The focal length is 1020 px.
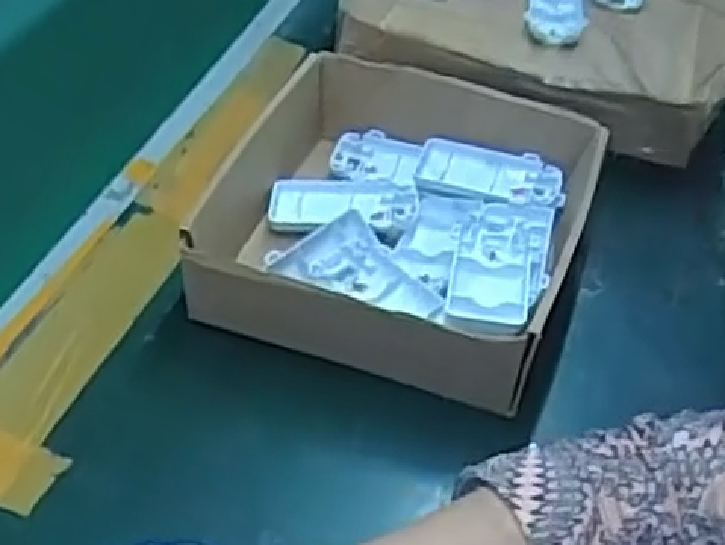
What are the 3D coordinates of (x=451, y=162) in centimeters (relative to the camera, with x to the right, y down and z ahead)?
(6.0, -7.3, 67.8)

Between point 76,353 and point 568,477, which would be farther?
point 76,353

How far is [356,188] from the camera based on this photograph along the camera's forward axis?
2.198 feet

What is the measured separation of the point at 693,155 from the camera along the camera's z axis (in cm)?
71.1

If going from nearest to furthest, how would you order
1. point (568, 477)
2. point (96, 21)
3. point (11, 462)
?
point (568, 477)
point (11, 462)
point (96, 21)

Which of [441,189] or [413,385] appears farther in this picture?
[441,189]

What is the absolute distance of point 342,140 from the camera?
0.699 m

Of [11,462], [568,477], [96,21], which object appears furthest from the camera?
[96,21]

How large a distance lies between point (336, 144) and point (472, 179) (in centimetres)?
9.9

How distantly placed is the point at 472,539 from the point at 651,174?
375 millimetres

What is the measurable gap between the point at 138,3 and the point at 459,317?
661mm

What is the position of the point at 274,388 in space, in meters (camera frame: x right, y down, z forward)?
(-0.049, 0.065, 0.581)

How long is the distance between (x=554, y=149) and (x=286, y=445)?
0.271 meters

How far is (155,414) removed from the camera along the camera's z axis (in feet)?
1.821

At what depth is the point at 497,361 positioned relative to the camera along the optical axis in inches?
20.94

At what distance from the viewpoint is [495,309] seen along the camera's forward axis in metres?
0.569

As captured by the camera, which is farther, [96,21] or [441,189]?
[96,21]

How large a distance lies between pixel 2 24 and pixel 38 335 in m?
0.516

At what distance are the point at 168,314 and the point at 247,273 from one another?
7.3 centimetres

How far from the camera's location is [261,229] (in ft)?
2.136

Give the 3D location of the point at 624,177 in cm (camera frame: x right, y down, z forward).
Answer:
(18.3, -6.6, 70.4)

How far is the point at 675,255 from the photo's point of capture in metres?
0.673

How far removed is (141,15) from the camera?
1071mm
